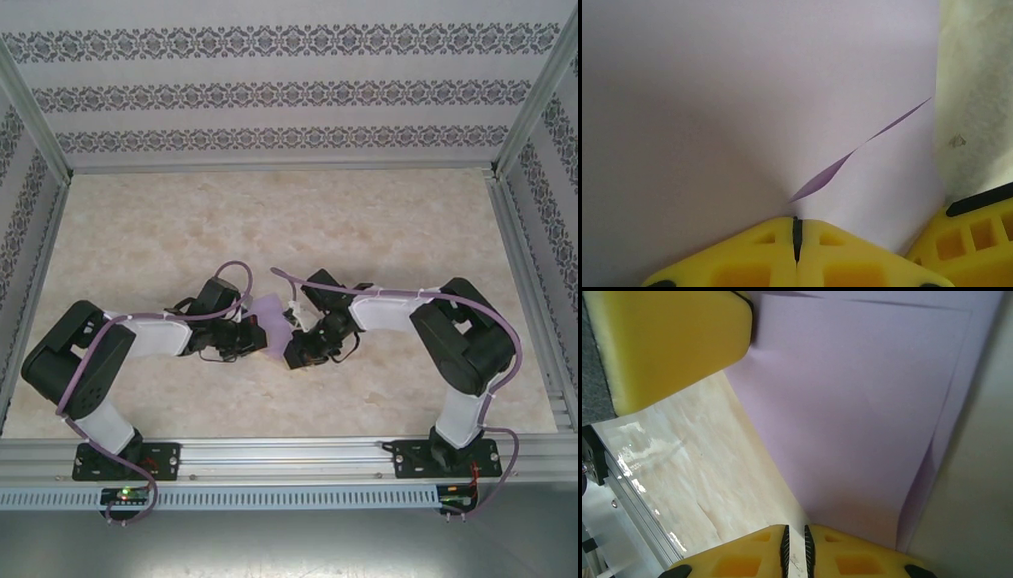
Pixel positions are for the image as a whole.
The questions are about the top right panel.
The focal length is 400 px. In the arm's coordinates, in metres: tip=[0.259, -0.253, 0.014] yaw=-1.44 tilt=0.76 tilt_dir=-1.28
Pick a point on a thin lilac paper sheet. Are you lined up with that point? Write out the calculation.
Thin lilac paper sheet: pixel (712, 24)
Going straight down, the gripper lands at: (790, 235)
Offset right in the image ~ -0.017 m
Offset up in the image ~ 0.054 m
Image right, in the arm's axes = (cos(yaw), sin(yaw)) = (cos(-1.44), sin(-1.44)) = (0.130, -0.991)
Image up, in the arm's axes = (-sin(yaw), cos(yaw)) = (0.991, 0.130)
Move = offset right * image right + offset up * image up = -0.017 * (0.130, -0.991) + 0.054 * (0.991, 0.130) = (0.051, 0.024) m
Target = tip + move = (0.259, -0.253) + (0.051, 0.024) = (0.310, -0.229) m
Length of the move = sqrt(0.051**2 + 0.024**2) = 0.056 m
Lined up (within 0.02 m)? 0.056 >= 0.02, so no
